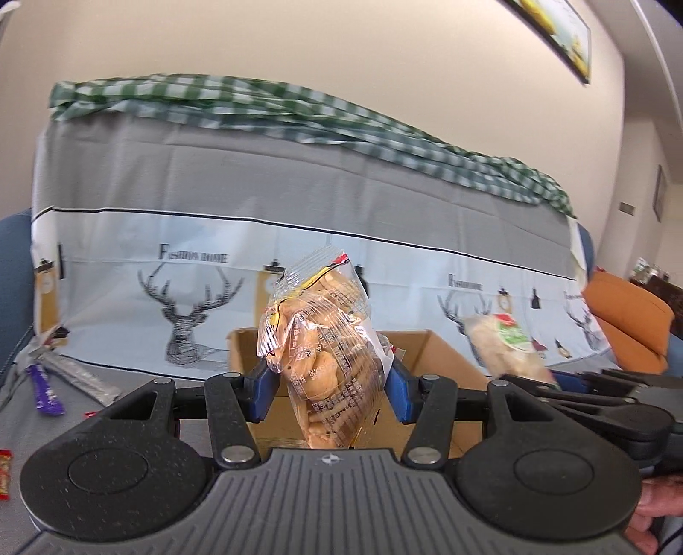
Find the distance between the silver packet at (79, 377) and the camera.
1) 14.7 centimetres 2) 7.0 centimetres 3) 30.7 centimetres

3) 30.7 centimetres

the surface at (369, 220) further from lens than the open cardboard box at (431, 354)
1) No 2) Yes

2) Yes

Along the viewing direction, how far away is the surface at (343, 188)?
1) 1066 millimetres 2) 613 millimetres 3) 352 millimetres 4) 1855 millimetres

2) 613 millimetres

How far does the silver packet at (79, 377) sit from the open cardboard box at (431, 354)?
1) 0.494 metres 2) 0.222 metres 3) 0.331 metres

1) 0.494 metres

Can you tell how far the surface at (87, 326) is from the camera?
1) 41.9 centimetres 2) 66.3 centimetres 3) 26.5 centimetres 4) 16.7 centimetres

1) 41.9 centimetres

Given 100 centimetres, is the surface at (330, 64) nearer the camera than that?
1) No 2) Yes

2) Yes

